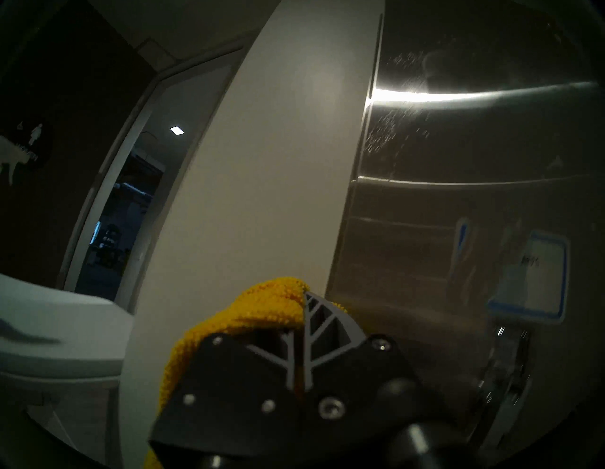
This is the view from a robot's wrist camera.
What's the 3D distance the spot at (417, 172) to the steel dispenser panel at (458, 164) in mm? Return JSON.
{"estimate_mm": 32}
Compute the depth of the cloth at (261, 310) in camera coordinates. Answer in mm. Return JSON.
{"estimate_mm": 83}
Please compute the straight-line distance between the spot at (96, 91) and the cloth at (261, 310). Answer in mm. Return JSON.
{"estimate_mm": 1795}
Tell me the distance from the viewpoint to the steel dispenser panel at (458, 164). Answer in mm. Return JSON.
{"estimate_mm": 163}
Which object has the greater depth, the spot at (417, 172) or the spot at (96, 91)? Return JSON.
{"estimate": "spot at (96, 91)"}
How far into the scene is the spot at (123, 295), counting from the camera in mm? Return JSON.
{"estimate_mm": 3123}
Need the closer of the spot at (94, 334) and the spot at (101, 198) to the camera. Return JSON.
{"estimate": "spot at (94, 334)"}
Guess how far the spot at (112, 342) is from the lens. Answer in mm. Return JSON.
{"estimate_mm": 384}
